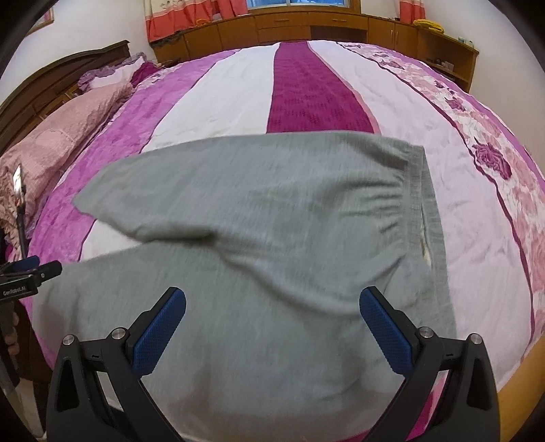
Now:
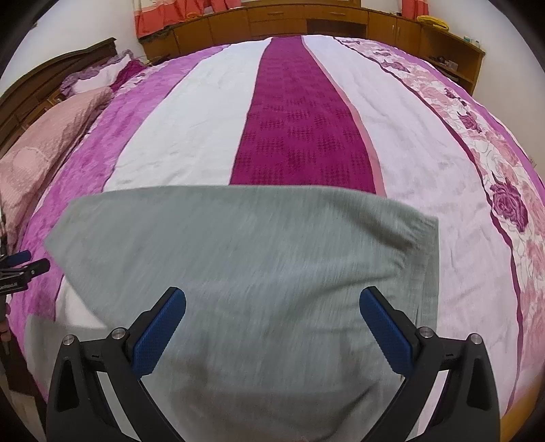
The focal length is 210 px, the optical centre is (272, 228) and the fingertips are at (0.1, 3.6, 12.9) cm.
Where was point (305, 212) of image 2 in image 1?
[327, 147]
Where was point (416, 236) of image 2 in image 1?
[409, 157]
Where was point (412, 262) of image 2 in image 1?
[409, 175]
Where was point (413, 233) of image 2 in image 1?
[406, 155]
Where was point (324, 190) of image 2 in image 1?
[339, 132]
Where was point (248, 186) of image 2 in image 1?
[281, 133]
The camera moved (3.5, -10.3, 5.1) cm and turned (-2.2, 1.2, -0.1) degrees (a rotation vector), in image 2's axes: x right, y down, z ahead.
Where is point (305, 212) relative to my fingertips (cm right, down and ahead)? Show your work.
In image 1: (327, 147)
Lens distortion: too large to triangulate
Depth ≈ 19.9 cm
Right of the camera = (x - centre x) × depth / focal length = (305 - 272) × 19.9 / 210 = 3.1 cm
Down from the camera = (y - centre y) × depth / focal length = (212 - 228) × 19.9 / 210 = -1.5 cm
From the fingertips = (right, down, depth) - fingertips = (3.1, -1.5, 19.9) - (0.1, 3.6, 12.9) = (3.0, -5.1, 7.0) cm
Between the fingers? no
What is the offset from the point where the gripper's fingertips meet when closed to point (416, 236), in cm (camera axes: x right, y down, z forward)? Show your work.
In image 1: (409, 157)
Lens distortion: too large to triangulate
Depth ≈ 15.5 cm
Right of the camera ≈ 12.9 cm
Down from the camera ≈ 0.7 cm
From the fingertips = (right, down, depth) - fingertips = (12.9, 0.7, 15.5) - (0.1, 3.6, 12.9) = (12.8, -2.9, 2.6) cm
Between the fingers? no
